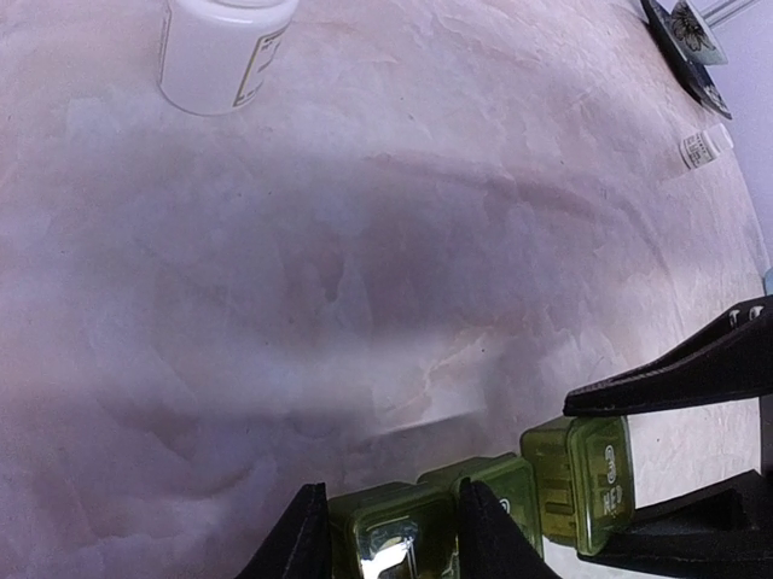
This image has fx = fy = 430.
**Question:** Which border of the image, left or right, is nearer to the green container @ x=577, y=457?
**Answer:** Right.

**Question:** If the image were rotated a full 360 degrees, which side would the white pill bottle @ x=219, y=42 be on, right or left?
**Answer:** Left.

